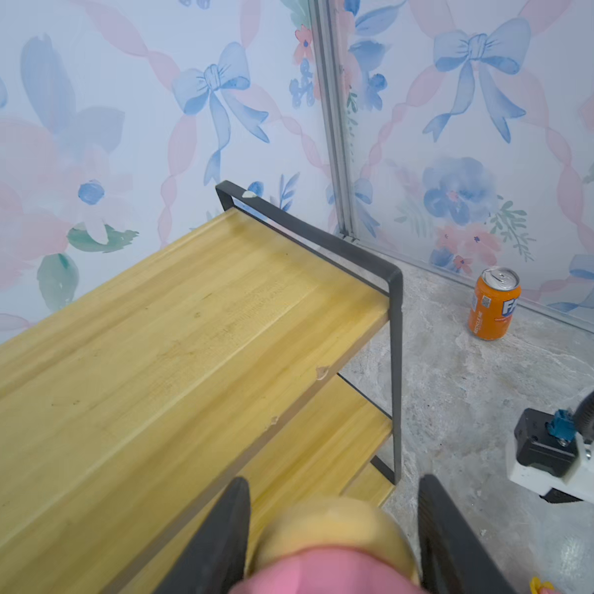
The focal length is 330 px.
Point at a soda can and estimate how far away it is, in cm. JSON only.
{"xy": [498, 283], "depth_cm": 52.0}
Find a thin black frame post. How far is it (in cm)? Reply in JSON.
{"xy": [360, 256], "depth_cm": 20.6}
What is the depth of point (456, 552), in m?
0.07
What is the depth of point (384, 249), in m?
0.88
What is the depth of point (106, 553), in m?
0.14
